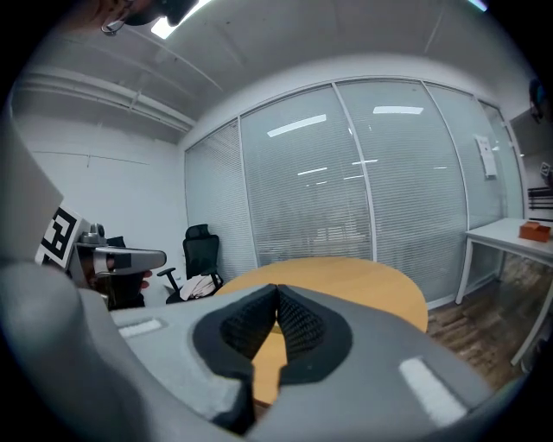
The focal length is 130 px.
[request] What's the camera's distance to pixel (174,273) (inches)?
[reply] Around 62.5 inches.
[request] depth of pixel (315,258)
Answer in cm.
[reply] Around 103.7 centimeters.
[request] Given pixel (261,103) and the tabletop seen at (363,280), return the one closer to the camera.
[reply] The tabletop seen at (363,280).
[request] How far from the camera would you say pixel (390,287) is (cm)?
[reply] Around 43.2 centimeters.
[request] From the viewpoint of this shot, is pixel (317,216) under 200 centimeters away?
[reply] Yes.
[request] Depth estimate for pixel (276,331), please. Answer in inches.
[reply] Around 14.0 inches.
